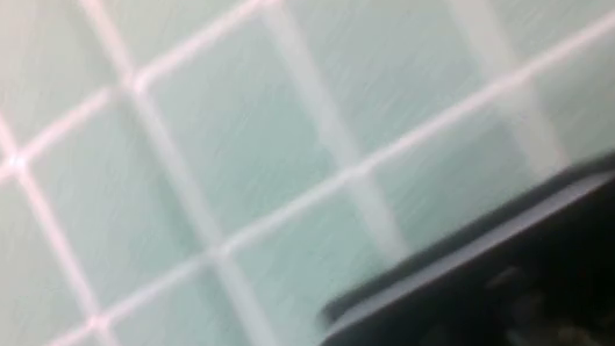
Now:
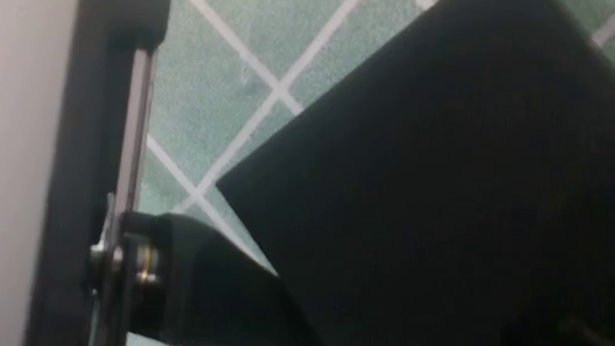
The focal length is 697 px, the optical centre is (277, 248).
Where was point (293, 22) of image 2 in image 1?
[384, 118]
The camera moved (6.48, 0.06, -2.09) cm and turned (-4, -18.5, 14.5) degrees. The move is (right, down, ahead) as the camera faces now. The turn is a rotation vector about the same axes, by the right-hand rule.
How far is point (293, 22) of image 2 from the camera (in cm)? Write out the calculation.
In image 1: (384, 118)
Lens distortion: small
With the camera's turn undone = (384, 118) rotated by (4, 18.5, -14.5) degrees = (588, -6)
Shift in x = 588 − 293 = 295 px
Pixels from centre = 588 − 277 = 311 px
Depth = (focal length × move right − pixels from centre × move ahead) / shift = (697 × 6.48 − 311 × (-2.09)) / 295 = (4516.56 − (-649.99)) / 295 = 5166.55 / 295 = 17.5 cm
